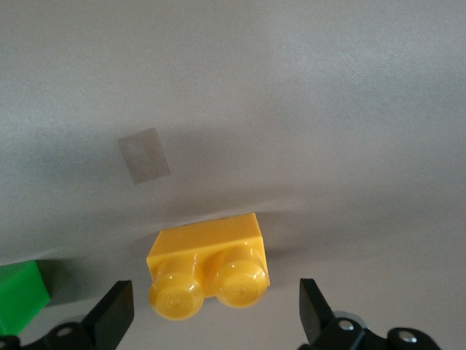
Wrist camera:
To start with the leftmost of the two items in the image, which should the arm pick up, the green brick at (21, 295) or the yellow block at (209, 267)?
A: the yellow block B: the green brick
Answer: B
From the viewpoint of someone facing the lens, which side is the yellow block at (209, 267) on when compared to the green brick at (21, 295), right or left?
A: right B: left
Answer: B
